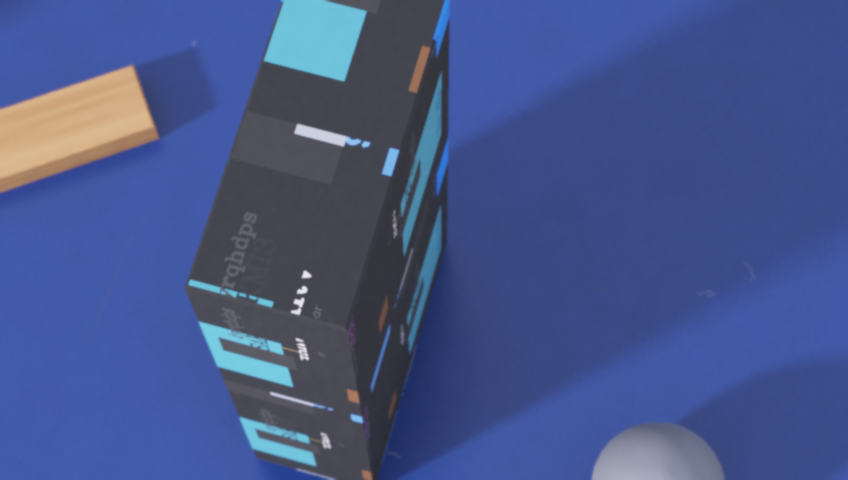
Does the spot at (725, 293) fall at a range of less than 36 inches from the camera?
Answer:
Yes
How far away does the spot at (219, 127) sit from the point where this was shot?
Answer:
24.5 inches
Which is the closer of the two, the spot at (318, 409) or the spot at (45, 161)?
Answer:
The spot at (318, 409)
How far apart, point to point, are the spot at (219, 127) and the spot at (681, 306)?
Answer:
6.4 inches
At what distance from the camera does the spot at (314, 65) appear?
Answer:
17.2 inches
